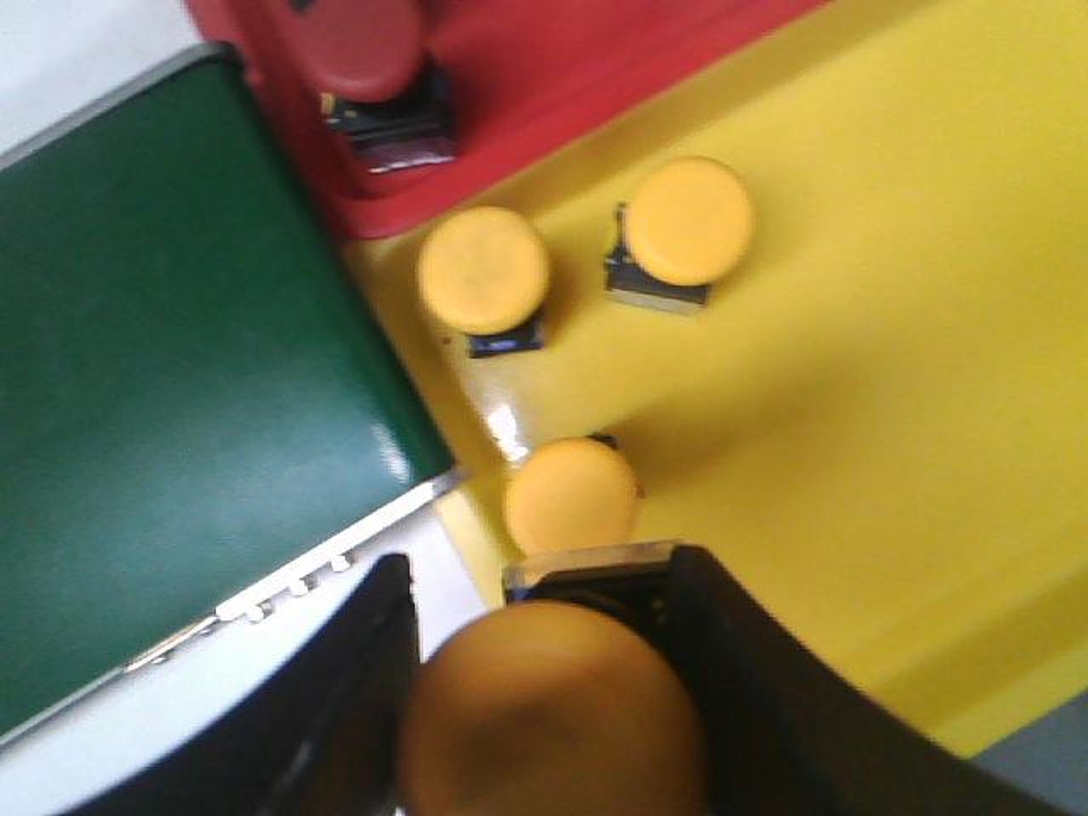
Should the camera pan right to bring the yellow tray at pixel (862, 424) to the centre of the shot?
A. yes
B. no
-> A. yes
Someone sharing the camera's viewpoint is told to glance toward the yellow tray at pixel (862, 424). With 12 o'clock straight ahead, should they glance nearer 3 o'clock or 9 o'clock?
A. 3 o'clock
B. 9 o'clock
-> A. 3 o'clock
